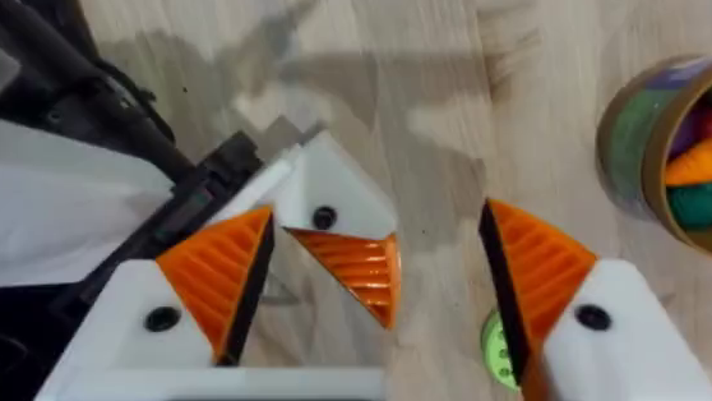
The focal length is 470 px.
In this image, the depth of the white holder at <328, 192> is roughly 8 in.
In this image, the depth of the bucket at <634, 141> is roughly 13 in.
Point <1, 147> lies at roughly 5 in from the camera.
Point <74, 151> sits 6 in from the camera.
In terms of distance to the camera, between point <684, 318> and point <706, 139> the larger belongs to point <684, 318>.
